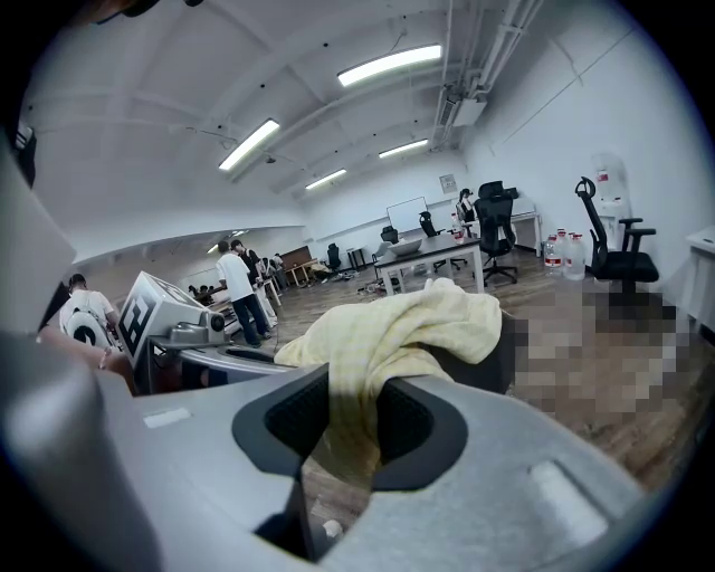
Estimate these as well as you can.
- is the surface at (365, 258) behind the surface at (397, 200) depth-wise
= yes
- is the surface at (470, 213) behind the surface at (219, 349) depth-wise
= yes
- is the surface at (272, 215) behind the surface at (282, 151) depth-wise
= yes
